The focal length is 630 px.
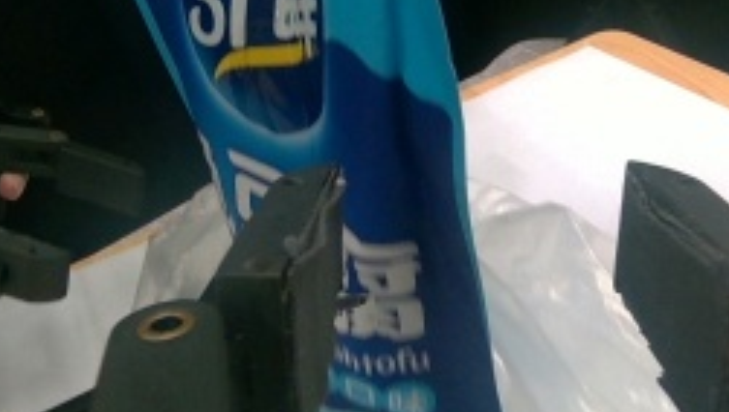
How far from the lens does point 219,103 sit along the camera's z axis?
185 mm

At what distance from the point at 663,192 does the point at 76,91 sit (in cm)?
116.7

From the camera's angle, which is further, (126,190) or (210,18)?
(126,190)

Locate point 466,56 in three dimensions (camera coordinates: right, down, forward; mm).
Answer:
(239, -350, 1449)

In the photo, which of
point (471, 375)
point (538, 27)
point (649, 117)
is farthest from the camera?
point (538, 27)

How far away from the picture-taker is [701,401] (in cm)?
7.5

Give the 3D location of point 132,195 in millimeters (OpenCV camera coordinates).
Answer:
(-108, -5, 309)

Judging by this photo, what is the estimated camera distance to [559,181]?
390 mm

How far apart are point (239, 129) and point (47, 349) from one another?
25.9 cm

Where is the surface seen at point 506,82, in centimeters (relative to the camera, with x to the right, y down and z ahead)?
(11.5, -9.9, 49.5)

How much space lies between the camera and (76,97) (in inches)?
43.94

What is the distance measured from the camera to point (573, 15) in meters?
1.53

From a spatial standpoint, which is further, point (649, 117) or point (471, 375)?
point (649, 117)

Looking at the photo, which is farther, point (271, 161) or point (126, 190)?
point (126, 190)

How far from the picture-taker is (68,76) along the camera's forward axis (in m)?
1.09

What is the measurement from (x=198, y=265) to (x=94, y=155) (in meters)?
0.07

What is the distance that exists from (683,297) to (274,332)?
2.03 inches

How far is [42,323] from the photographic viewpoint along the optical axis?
0.39 metres

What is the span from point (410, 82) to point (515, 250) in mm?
130

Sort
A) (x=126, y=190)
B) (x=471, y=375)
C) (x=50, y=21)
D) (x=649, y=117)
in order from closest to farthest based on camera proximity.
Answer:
(x=471, y=375) < (x=126, y=190) < (x=649, y=117) < (x=50, y=21)

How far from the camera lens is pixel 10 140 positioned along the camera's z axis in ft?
0.96

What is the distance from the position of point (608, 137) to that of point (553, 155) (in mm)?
41

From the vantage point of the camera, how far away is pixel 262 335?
0.242 ft
